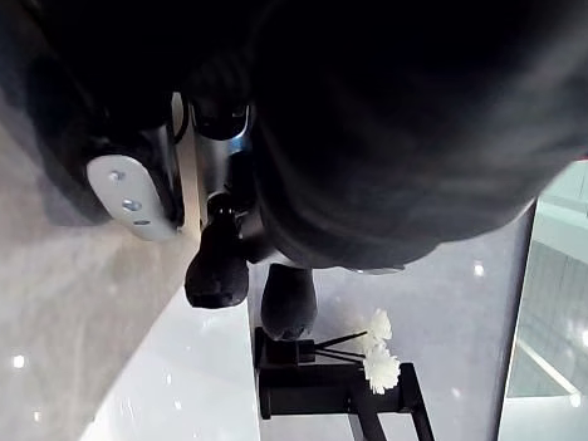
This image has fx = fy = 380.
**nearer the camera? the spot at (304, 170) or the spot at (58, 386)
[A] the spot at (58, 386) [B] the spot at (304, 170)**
[B] the spot at (304, 170)

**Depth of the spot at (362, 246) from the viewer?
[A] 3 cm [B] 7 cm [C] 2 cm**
[B] 7 cm

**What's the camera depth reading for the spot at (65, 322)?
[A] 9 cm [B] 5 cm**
[A] 9 cm

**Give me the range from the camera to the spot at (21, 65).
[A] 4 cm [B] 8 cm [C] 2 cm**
[B] 8 cm

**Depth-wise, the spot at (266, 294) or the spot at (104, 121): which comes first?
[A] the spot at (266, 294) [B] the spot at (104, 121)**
[B] the spot at (104, 121)

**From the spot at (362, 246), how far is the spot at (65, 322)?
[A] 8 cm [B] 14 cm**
[A] 8 cm

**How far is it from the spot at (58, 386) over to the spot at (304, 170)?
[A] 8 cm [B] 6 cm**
[A] 8 cm

